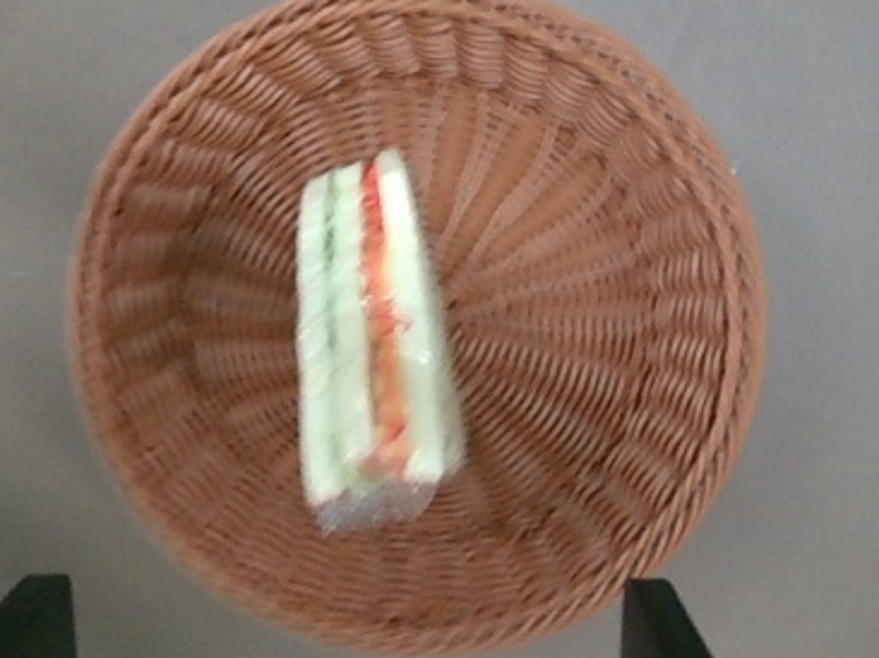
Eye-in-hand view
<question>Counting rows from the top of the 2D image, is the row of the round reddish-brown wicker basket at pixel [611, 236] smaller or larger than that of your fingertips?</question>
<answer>Smaller</answer>
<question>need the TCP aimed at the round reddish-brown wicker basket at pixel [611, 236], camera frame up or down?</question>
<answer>Up</answer>
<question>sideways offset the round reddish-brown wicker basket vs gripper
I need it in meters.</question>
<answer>Right 0.097 metres</answer>
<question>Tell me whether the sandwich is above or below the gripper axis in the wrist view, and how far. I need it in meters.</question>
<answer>Up 0.005 metres</answer>
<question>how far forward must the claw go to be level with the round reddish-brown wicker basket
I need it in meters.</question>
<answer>0.262 metres</answer>
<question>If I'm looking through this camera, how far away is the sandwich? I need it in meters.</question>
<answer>0.350 metres</answer>
